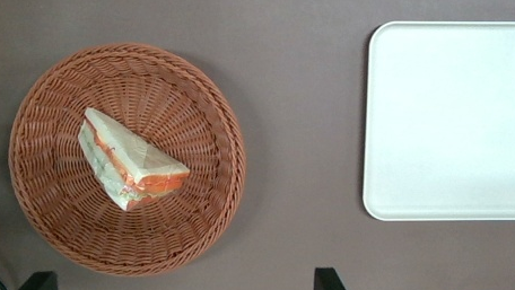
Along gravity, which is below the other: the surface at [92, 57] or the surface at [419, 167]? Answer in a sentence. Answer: It's the surface at [419, 167].
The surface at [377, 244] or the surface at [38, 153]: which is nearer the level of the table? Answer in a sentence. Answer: It's the surface at [377, 244].
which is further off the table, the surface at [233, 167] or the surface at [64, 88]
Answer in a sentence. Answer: The surface at [233, 167] is higher.
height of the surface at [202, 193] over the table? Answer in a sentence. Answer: Its height is 1.5 cm.
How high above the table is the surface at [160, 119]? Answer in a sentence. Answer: Its height is 1.5 cm.
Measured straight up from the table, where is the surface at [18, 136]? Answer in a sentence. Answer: It's 5.6 cm up.
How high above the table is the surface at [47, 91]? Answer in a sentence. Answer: It's 4.7 cm up.
